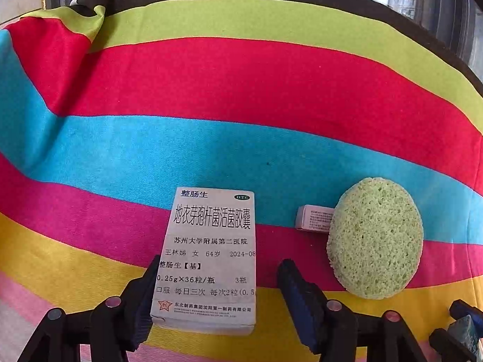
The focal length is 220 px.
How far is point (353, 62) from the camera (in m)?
0.111
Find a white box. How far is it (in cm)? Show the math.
Pixel: (211, 258)
Edge pixels: (161, 257), (256, 264)
Span in the image = sqrt((256 - 161)^2 + (264 - 257)^2) = 95 px
True span ≈ 4.2 cm
Distance from the camera = focal length * true span / span in the image = 220 * 4.2 / 95 = 9.7 cm
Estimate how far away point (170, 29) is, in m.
0.126
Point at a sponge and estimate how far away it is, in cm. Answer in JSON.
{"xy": [376, 238], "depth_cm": 10.3}
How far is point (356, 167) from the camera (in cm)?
12.7
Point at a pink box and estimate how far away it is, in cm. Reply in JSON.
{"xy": [314, 218], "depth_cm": 12.2}
